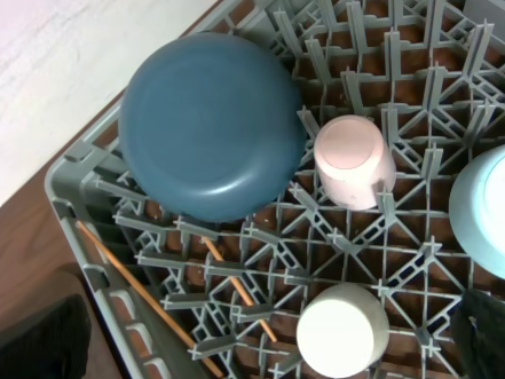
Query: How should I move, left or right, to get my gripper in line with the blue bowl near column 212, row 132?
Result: left
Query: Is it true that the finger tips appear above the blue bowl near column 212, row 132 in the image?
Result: no
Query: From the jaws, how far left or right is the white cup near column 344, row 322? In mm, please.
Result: right by 57
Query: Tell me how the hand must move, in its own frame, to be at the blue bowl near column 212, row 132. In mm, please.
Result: left by 52 / down by 27 / forward by 270
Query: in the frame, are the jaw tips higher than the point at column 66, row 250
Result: no
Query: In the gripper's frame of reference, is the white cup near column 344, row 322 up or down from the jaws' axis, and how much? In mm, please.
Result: down by 132
